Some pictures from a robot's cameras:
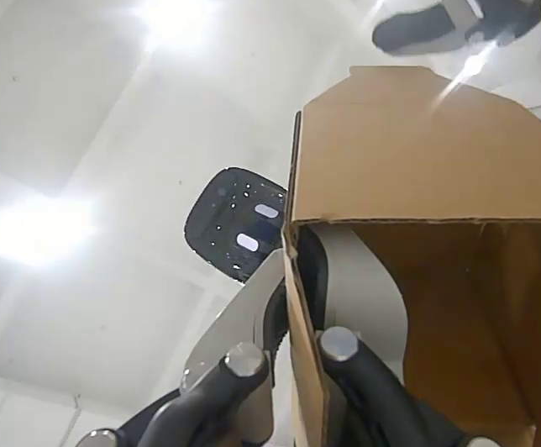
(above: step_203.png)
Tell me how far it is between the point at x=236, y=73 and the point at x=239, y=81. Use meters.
0.08
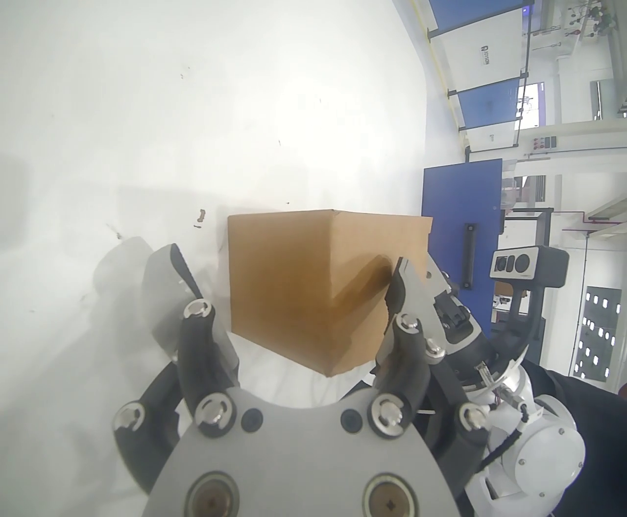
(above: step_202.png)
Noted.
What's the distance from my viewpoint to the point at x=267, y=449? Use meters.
0.05
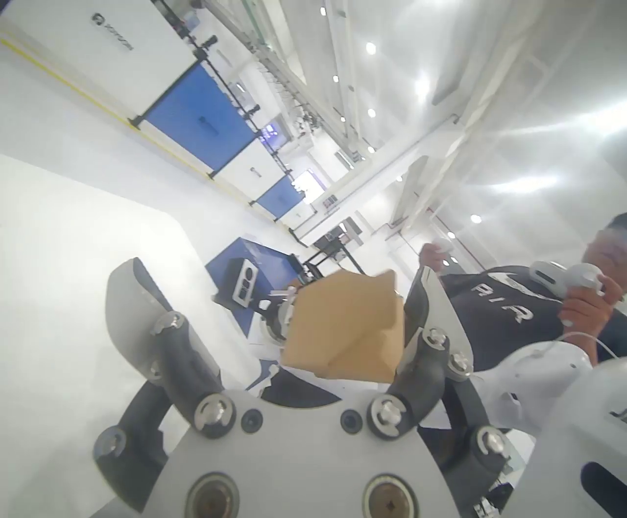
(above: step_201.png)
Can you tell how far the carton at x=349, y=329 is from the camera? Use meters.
0.19
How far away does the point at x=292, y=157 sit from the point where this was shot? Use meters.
6.90
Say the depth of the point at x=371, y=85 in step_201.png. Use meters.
5.43
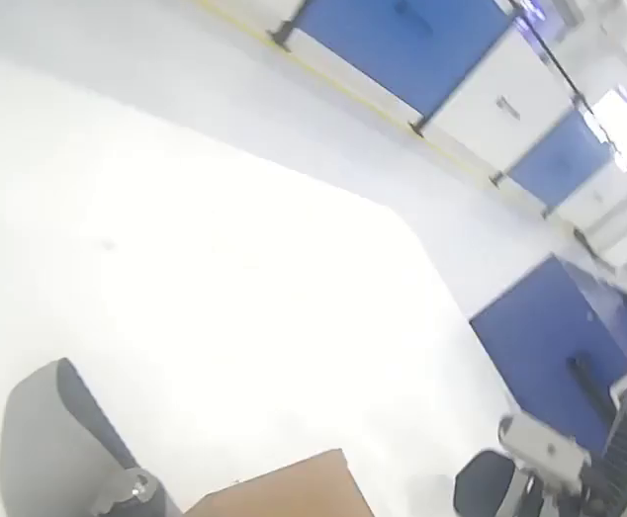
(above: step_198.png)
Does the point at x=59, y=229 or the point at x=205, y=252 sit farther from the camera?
point at x=205, y=252
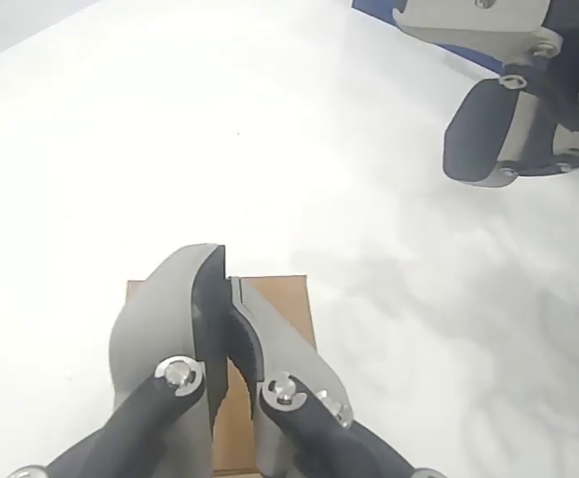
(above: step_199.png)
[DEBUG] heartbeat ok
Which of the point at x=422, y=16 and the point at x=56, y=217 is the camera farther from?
point at x=56, y=217
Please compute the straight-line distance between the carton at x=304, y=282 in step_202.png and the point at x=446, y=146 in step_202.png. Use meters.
4.77
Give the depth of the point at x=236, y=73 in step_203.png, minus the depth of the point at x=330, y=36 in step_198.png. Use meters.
0.68
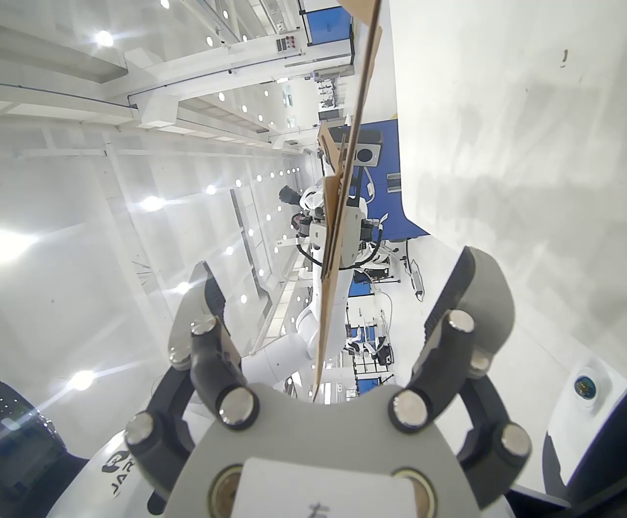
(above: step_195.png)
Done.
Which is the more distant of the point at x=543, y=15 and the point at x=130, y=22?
point at x=130, y=22
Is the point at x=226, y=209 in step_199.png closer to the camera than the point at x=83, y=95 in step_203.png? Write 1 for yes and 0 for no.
1
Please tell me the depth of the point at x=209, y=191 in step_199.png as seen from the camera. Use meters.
0.32
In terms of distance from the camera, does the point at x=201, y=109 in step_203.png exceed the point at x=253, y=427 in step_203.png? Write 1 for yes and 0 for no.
1
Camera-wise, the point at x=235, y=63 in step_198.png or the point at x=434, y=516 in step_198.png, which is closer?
point at x=434, y=516 in step_198.png
